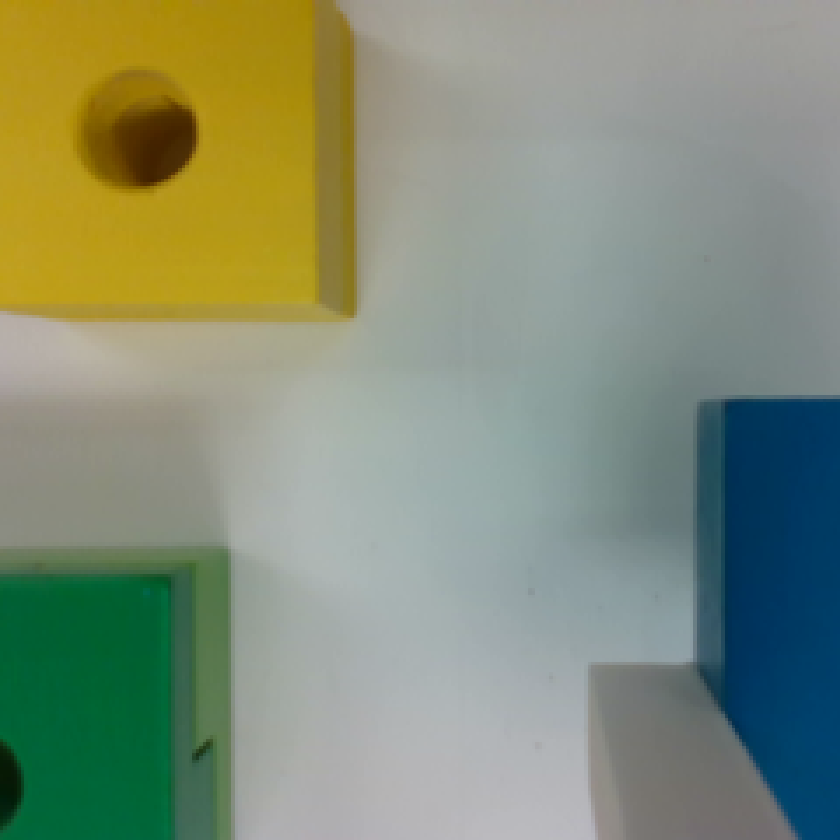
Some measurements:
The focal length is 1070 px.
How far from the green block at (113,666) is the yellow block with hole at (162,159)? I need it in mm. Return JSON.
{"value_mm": 81}

